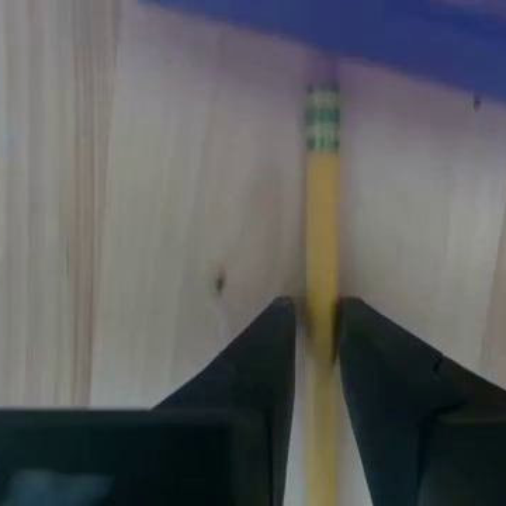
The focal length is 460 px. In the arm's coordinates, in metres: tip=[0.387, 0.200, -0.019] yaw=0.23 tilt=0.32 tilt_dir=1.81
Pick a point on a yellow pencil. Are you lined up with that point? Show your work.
Yellow pencil: at (321, 224)
Where the gripper would land: (316, 330)
Gap right in the image ≈ 0.000 m
Gap up in the image ≈ 0.025 m
Image right, in the arm's axes = (cos(yaw), sin(yaw)) = (cos(0.23), sin(0.23)) = (0.974, 0.228)
Image up, in the arm's axes = (-sin(yaw), cos(yaw)) = (-0.228, 0.974)
Move = gap right * image right + gap up * image up = 0.000 * (0.974, 0.228) + 0.025 * (-0.228, 0.974) = (-0.006, 0.024) m
Goal = tip + move = (0.387, 0.200) + (-0.006, 0.024) = (0.381, 0.224) m
Length of the move = sqrt((-0.006)^2 + 0.024^2) = 0.025 m
Lined up (within 0.02 m)? 0.025 >= 0.02, so no
